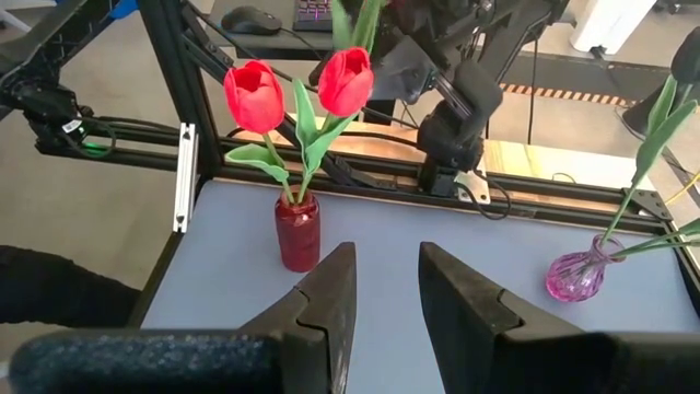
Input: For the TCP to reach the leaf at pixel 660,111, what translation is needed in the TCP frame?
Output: 26.8 cm to the right, 1.8 cm up and 23.3 cm forward
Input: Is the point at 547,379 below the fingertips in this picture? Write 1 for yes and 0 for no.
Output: 1
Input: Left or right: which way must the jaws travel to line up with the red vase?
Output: Left
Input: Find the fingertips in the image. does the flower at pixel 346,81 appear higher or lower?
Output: Higher
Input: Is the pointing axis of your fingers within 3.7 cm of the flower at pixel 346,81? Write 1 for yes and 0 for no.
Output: 0
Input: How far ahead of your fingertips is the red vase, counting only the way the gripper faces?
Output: About 26.5 cm
